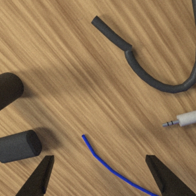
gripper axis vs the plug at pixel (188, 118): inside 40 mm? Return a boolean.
false
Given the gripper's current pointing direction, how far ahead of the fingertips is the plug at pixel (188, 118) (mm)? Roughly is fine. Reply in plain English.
14 mm forward.
